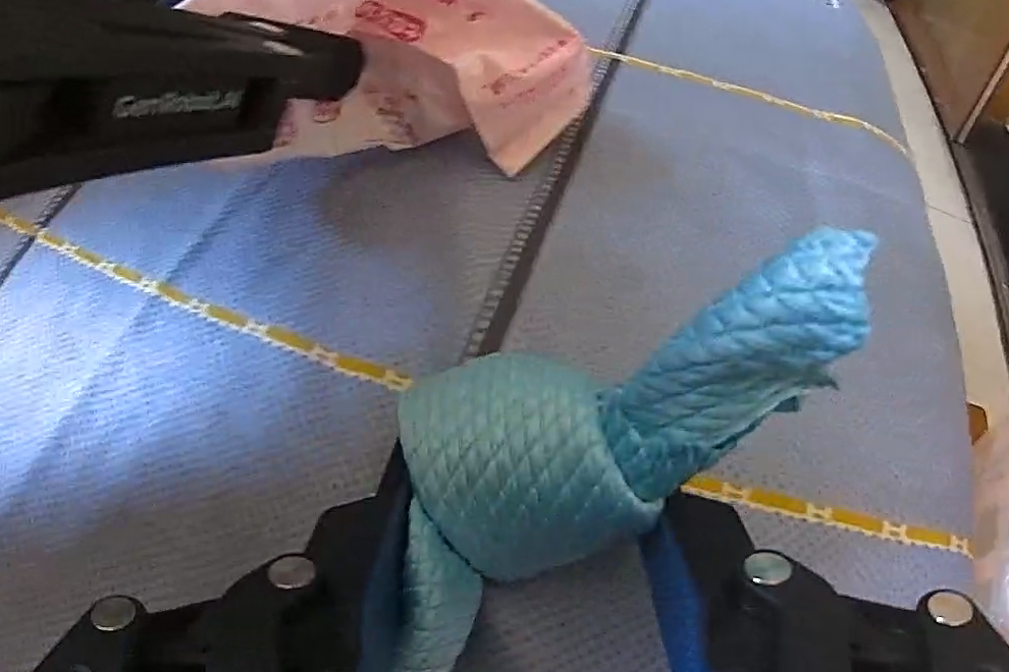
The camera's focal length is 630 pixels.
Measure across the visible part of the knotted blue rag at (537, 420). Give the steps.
Actual span ~ 4.1 cm
Edges: (485, 356), (635, 539)
Span in the image = sqrt((635 - 485)**2 + (539 - 356)**2) = 237 px
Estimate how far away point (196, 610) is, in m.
0.07
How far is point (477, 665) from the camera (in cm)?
10.3
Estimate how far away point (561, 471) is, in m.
0.10
